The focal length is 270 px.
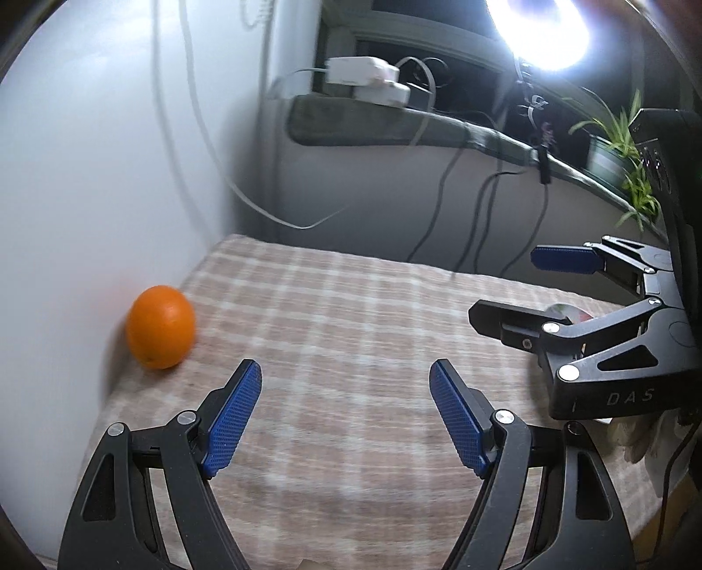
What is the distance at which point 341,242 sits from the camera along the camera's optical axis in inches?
19.90

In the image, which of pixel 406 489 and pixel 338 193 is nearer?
pixel 406 489

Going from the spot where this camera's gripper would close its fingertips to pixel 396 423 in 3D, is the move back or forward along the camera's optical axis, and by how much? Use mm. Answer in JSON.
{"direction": "forward", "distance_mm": 56}

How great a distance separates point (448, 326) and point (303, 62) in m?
0.626

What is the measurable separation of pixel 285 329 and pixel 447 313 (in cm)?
17.4

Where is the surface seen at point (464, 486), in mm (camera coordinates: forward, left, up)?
(143, -85, -141)

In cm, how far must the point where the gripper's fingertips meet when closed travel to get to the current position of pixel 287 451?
9.0

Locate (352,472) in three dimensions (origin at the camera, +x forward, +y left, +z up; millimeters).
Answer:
(152, -4, -121)

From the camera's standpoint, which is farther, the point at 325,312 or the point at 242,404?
the point at 325,312

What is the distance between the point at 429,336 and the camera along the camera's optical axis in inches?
10.08

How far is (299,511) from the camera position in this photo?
4.96 inches

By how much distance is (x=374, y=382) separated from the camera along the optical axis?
214mm

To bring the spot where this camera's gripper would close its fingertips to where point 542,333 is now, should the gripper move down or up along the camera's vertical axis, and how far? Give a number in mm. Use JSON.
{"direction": "up", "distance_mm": 18}

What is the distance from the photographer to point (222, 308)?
0.255m

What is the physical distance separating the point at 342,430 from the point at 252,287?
7.09 inches

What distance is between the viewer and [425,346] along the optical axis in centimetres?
24.6

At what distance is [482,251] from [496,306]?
418 mm

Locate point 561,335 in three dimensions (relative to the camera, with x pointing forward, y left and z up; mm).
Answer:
(76, -80, -17)

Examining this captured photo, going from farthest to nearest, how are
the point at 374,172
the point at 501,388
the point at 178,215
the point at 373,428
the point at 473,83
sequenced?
the point at 473,83
the point at 374,172
the point at 178,215
the point at 501,388
the point at 373,428

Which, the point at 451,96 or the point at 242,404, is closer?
the point at 242,404

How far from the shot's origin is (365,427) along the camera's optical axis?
182 mm

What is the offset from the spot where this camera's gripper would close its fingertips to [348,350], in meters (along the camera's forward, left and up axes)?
(0.105, -0.003, -0.018)

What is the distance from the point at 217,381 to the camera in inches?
7.66

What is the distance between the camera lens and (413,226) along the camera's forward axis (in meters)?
0.466

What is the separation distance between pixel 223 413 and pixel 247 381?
0.076 ft

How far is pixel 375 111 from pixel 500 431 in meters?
0.432

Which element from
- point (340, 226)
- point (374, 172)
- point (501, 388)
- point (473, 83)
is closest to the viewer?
point (501, 388)
